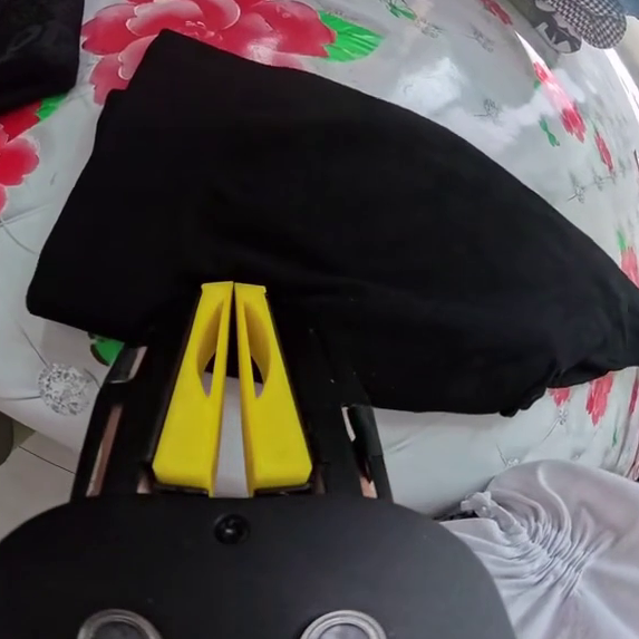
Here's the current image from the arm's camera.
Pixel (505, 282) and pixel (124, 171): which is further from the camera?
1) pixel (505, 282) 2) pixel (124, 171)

1)

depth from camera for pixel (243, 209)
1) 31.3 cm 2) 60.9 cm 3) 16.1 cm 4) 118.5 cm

3)

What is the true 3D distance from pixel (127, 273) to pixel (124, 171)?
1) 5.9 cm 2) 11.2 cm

1)

